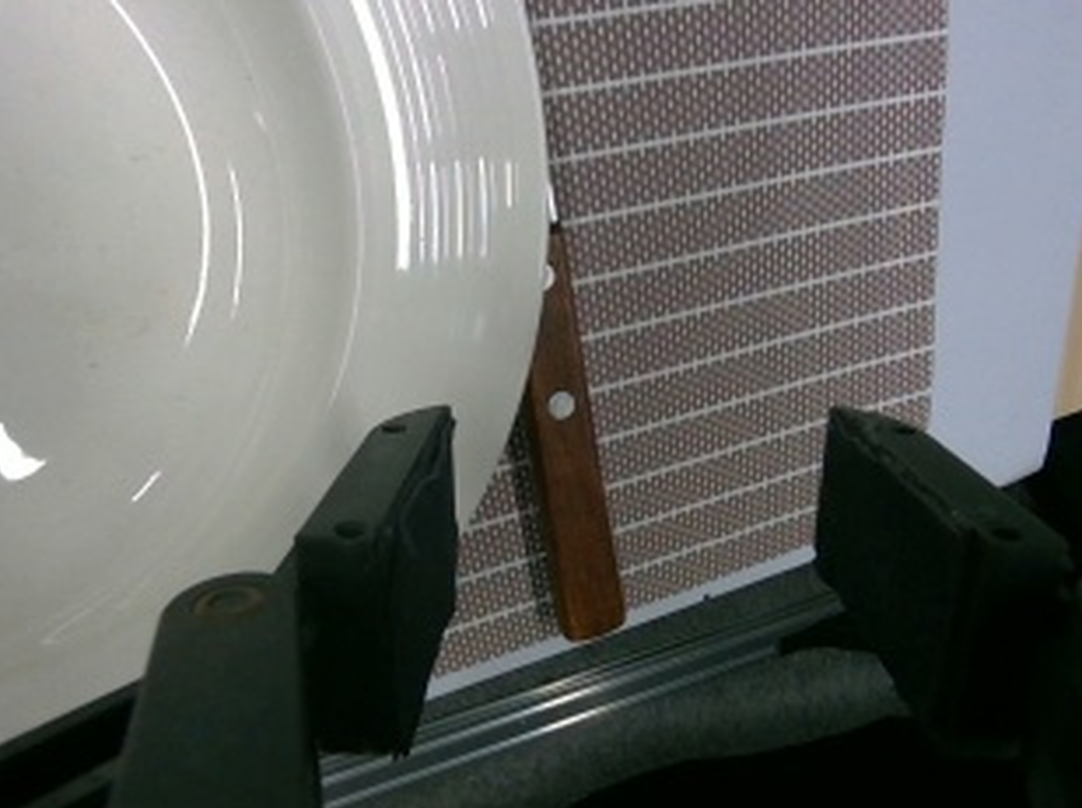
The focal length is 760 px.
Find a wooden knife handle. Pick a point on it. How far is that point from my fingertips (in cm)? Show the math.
Where the fingertips would meet: pixel (633, 463), depth ≈ 11.2 cm
Wooden knife handle: pixel (555, 400), depth ≈ 16.0 cm
Ahead = object depth - fingertip depth = 16.0 - 11.2 = 4.8 cm
Right of the fingertips ≈ -1.3 cm
Down from the fingertips ≈ -1.0 cm
Total distance = √(ahead² + right² + down²) = √(4.8² + (-1.3)² + (-1.0)²) = 5.1 cm
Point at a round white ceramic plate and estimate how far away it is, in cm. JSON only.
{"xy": [190, 222], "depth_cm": 12.6}
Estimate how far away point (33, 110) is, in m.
0.116
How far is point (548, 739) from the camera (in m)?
0.865
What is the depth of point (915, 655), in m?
0.081
